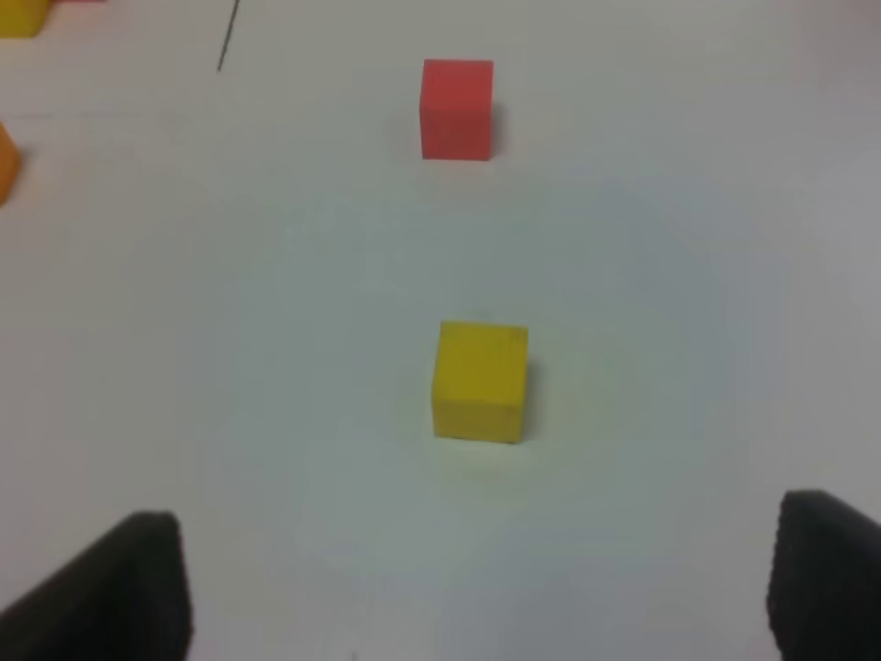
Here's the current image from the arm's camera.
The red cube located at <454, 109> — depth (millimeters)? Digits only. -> 466
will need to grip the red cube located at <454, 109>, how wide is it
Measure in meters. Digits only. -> 0.040
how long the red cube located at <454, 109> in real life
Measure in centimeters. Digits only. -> 5.6
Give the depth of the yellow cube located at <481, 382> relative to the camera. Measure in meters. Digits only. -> 0.361
